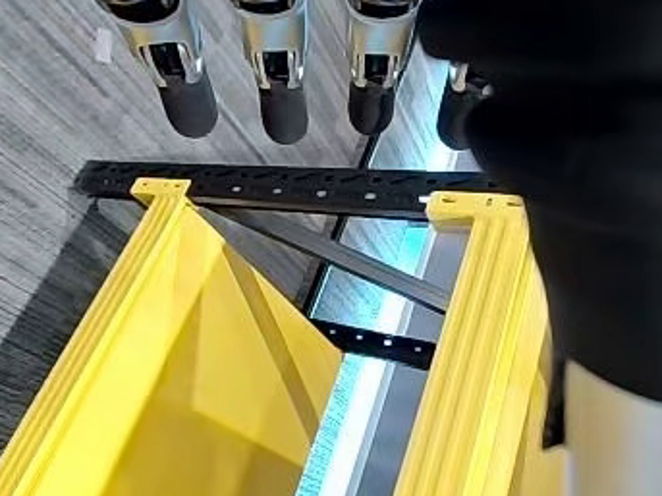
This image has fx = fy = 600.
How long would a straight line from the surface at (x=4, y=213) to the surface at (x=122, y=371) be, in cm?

22.3 centimeters

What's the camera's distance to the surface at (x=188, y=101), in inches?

6.5 inches

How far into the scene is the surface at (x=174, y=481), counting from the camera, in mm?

601 millimeters

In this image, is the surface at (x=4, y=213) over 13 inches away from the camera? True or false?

true

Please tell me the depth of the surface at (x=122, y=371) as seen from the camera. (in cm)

54.6 centimeters

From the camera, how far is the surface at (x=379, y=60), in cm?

16.3 centimeters

